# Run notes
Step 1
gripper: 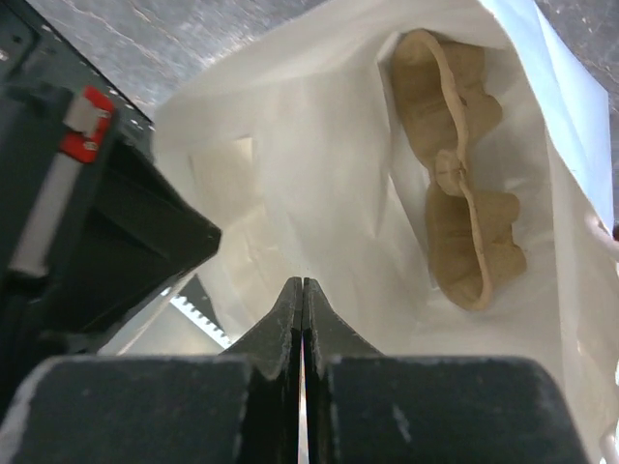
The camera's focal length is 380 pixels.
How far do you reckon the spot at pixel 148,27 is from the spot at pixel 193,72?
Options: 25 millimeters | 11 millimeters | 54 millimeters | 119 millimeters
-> 54 millimeters
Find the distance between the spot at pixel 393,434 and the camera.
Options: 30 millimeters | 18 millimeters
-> 30 millimeters
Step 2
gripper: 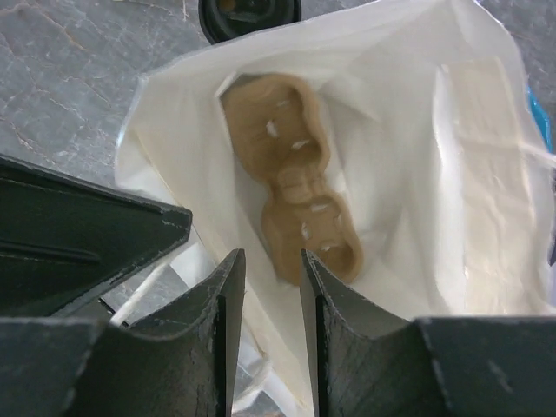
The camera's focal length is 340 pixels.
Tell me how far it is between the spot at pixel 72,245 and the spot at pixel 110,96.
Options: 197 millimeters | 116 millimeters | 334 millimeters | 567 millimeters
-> 334 millimeters
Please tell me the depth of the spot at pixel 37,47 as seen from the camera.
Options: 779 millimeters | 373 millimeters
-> 373 millimeters
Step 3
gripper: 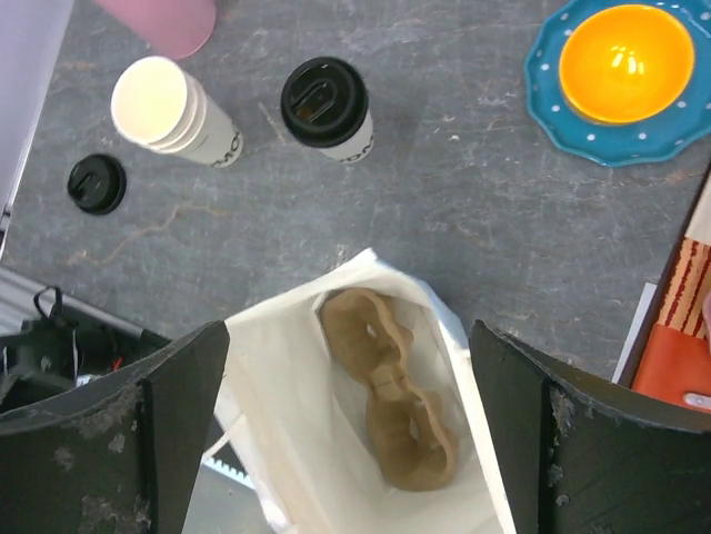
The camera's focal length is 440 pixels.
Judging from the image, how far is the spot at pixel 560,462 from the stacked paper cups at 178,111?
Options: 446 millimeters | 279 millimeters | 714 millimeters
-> 446 millimeters
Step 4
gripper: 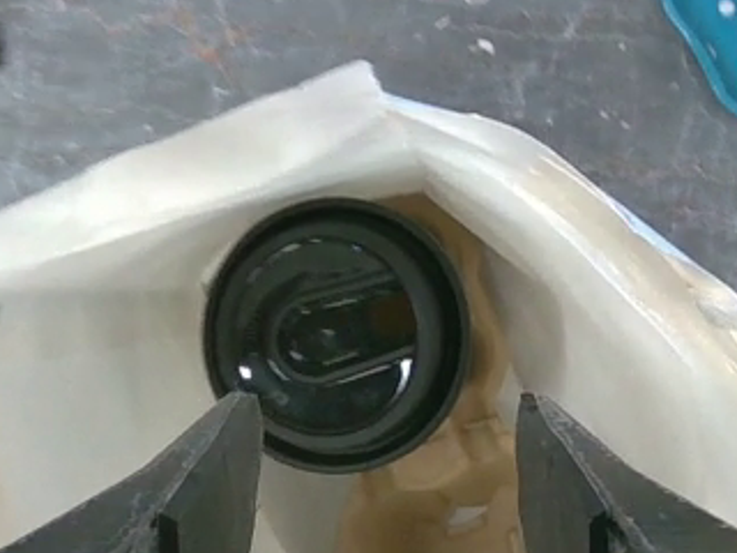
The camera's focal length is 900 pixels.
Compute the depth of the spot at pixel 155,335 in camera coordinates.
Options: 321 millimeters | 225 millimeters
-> 321 millimeters
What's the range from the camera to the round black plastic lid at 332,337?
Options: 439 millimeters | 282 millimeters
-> 282 millimeters
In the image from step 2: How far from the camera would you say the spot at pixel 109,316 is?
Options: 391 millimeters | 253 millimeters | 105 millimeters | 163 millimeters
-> 391 millimeters
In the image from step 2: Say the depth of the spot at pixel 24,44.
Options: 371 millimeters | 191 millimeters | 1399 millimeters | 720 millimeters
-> 371 millimeters
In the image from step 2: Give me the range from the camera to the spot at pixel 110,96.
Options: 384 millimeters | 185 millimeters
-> 384 millimeters
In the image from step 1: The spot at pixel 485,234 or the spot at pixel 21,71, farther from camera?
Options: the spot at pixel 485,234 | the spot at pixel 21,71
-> the spot at pixel 21,71
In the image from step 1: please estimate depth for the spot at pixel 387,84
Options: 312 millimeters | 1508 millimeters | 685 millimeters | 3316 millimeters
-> 312 millimeters
